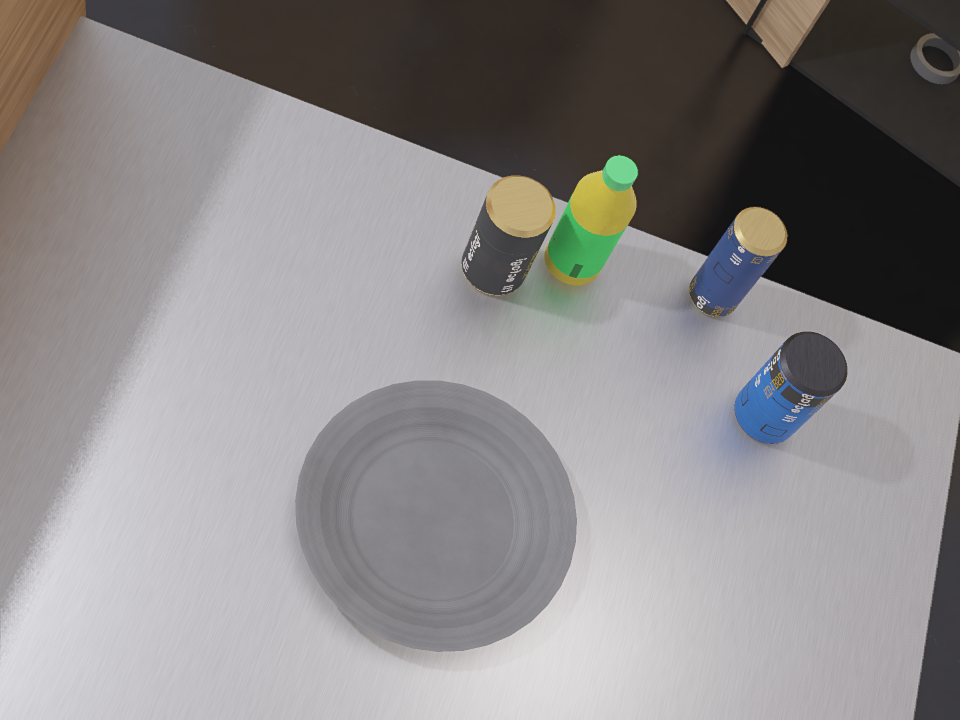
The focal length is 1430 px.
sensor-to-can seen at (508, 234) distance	4 feet
